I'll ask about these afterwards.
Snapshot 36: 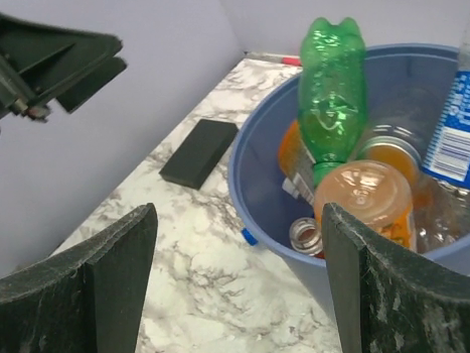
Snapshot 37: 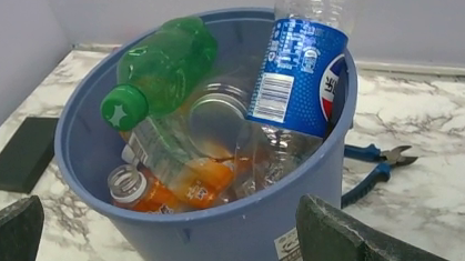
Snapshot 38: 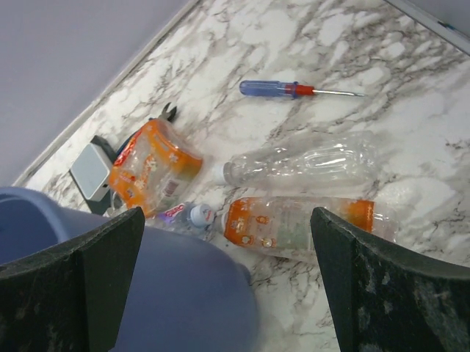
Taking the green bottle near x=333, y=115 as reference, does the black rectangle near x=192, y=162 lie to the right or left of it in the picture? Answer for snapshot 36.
left
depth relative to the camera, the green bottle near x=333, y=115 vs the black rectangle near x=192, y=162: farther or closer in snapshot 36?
closer
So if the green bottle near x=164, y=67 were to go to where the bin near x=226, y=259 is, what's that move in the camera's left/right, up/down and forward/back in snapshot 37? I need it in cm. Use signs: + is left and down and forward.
[-4.7, 14.5, -2.0]
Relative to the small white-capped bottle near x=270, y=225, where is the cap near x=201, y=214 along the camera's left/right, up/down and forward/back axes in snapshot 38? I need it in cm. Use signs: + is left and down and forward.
[8.9, -0.6, 5.9]
